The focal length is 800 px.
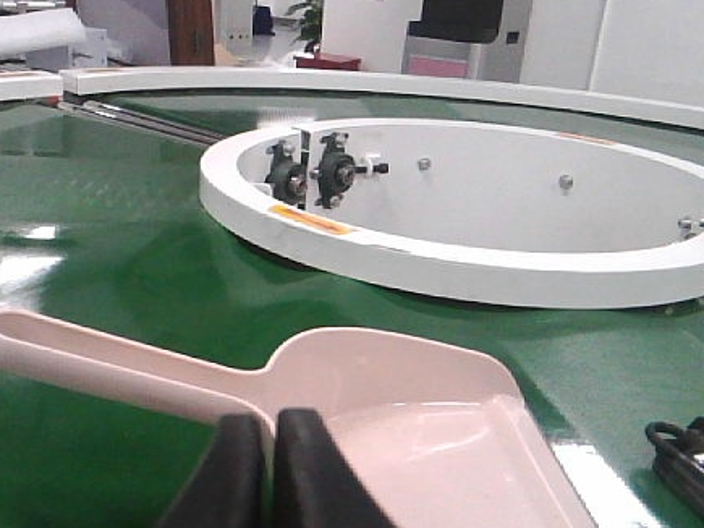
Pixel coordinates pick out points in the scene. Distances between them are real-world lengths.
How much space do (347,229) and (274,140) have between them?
35.7 centimetres

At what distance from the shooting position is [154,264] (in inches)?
25.83

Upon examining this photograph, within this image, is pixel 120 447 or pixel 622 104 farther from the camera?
pixel 622 104

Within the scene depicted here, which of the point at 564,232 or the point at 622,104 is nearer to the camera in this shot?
the point at 564,232

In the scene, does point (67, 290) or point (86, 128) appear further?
point (86, 128)

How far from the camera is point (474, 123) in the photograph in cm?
119.0

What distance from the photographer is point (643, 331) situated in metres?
0.626

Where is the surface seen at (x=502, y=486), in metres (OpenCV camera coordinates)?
(0.075, 0.112, 0.416)

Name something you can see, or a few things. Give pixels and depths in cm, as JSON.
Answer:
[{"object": "dustpan", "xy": [450, 464], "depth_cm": 42.9}]

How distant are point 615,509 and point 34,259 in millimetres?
466

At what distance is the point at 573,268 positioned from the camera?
25.05 inches

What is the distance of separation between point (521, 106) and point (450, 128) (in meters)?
0.547

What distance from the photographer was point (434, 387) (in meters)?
0.479

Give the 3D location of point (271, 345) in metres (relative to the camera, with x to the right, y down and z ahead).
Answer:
(-0.055, 0.056, 0.540)

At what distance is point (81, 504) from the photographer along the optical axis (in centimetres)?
36.4

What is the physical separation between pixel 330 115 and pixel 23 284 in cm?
90.4

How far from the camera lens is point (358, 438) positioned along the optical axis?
0.438 m

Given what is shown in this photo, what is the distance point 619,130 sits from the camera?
149.4 cm
